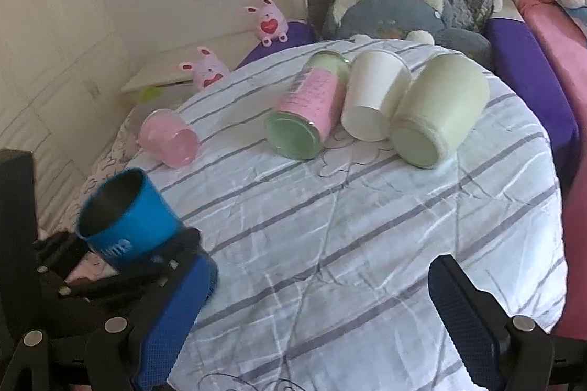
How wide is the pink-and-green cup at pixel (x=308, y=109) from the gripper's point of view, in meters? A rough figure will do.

0.06

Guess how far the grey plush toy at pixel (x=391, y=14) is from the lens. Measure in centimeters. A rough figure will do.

86

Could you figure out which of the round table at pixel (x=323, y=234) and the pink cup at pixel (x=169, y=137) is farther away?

pink cup

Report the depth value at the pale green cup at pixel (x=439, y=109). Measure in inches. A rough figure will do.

10

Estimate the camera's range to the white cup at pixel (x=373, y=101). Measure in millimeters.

304

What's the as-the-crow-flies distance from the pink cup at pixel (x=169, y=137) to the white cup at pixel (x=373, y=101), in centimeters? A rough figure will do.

24

